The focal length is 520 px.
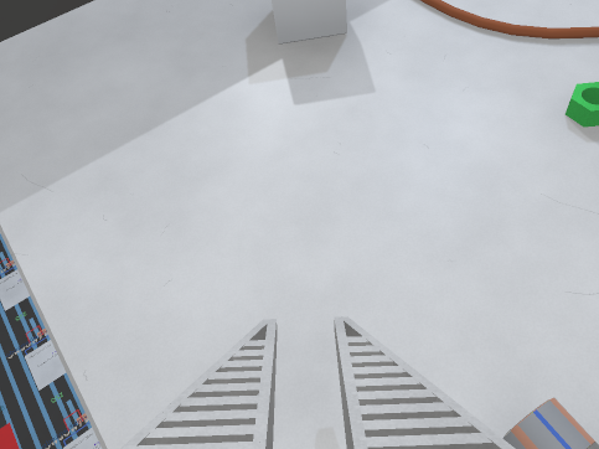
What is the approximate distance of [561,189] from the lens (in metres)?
0.221

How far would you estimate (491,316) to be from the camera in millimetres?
191

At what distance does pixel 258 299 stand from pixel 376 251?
52mm

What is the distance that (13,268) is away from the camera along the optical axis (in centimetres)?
121.5

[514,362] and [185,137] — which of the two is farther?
[185,137]

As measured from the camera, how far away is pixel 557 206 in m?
0.216

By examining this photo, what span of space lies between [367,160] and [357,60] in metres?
0.077

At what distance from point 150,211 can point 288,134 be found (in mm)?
77

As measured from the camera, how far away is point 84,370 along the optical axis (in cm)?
19.7

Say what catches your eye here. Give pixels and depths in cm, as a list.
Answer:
- nut (593,112): 23.3 cm
- block (308,10): 29.0 cm

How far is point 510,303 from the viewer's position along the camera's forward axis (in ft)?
0.633

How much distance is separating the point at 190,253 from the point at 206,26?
0.566 feet

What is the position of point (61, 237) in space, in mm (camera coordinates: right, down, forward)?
(-108, 6, 237)

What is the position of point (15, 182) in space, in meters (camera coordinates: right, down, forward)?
(-0.143, -0.021, 0.262)

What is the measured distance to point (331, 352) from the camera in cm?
19.0

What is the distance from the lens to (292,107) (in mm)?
272

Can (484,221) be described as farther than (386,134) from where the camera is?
No

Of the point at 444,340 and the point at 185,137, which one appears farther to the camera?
the point at 185,137
